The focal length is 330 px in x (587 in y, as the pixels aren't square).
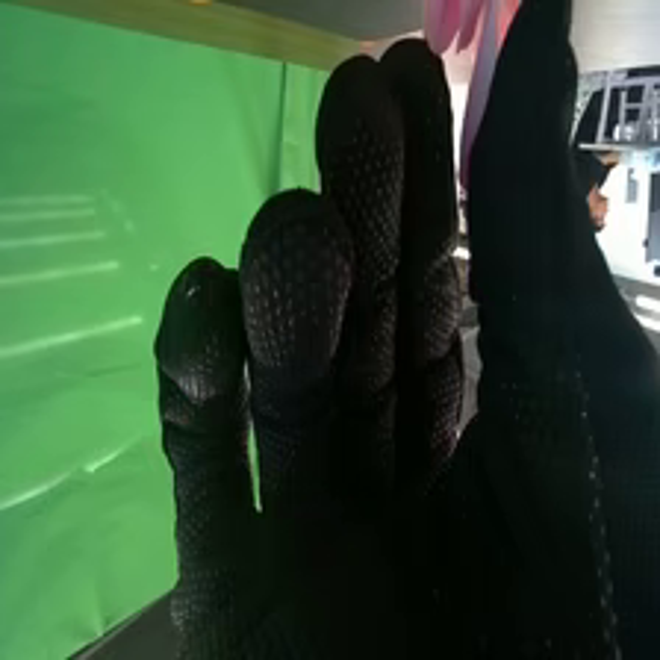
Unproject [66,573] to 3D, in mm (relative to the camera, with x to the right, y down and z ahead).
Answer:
(-872, 451, 1078)

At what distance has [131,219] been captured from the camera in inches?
38.99

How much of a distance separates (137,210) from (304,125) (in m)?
0.622

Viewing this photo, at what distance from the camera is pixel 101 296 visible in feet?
3.225

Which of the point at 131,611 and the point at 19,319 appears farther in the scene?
the point at 131,611

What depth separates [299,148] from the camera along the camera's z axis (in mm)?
1300

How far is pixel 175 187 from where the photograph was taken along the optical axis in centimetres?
104.8

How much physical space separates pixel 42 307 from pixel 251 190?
0.634 metres

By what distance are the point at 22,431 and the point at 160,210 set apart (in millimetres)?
509

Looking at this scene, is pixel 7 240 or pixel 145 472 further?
pixel 145 472

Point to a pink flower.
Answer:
[443,19]

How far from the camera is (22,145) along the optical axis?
815 millimetres

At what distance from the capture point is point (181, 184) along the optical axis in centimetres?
105.6

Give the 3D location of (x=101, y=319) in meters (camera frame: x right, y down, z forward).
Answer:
(-0.698, -0.014, 0.995)

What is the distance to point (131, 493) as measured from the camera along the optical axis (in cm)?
115.9

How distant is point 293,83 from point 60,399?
95.0 centimetres

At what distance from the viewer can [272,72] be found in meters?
1.188
